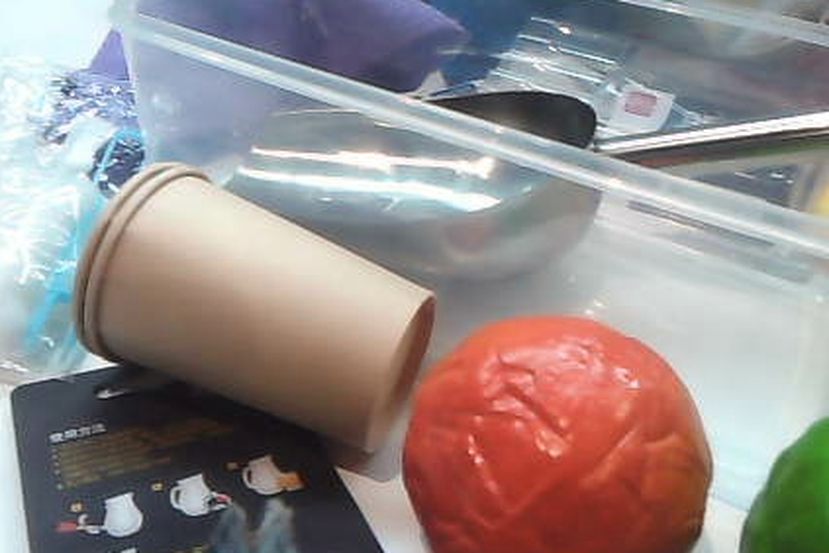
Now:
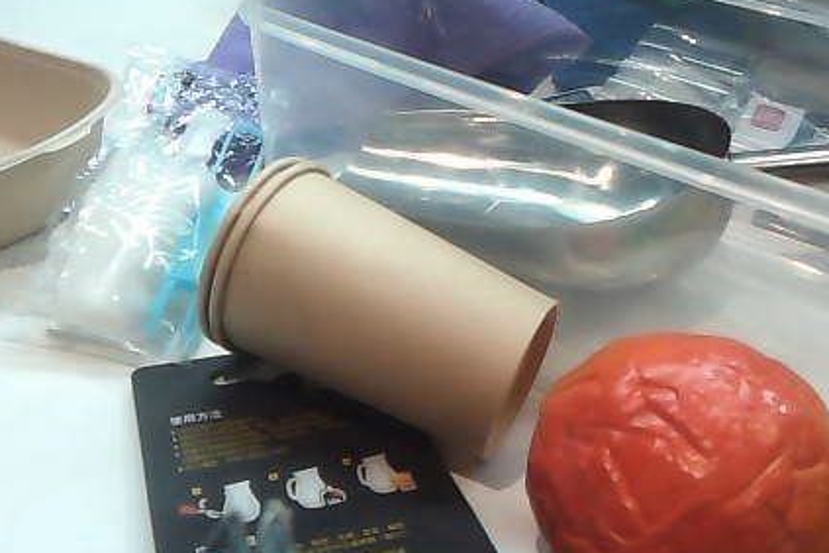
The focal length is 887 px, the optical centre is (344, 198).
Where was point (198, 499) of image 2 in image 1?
[78, 515]
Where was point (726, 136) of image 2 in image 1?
[592, 124]
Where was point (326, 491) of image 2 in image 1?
[211, 497]
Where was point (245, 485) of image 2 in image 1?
[128, 497]
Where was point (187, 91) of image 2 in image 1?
[66, 99]
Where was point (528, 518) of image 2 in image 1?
[408, 508]
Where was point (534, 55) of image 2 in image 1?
[417, 52]
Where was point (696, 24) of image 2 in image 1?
[571, 16]
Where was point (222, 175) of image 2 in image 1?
[105, 184]
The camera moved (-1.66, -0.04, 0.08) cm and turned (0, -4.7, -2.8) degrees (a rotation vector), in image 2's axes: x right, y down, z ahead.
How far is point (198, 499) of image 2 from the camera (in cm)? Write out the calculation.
In image 1: (78, 515)
Lens distortion: small
Without the rotation = (78, 515) rotated by (0, 4.7, 2.8) degrees = (141, 497)
Parallax in x = 141 - 198 = -57 px
Pixels from centre = 141 - 344 = -203 px
Depth = (focal length * move right - pixels from centre * move ahead) / parallax = (887 * (-1.66) - (-203) * 0.08) / (-57) = (-1472.42 - (-16.24)) / (-57) = -1456.18 / (-57) = 25.5 cm
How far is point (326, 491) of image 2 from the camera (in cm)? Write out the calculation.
In image 1: (211, 497)
Lens distortion: small
Without the rotation = (211, 497) rotated by (0, 4.7, 2.8) degrees = (270, 489)
Parallax in x = 270 - 326 = -56 px
Pixels from centre = 270 - 344 = -74 px
Depth = (focal length * move right - pixels from centre * move ahead) / parallax = (887 * (-1.66) - (-74) * 0.08) / (-56) = (-1472.42 - (-5.92)) / (-56) = -1466.5 / (-56) = 26.2 cm
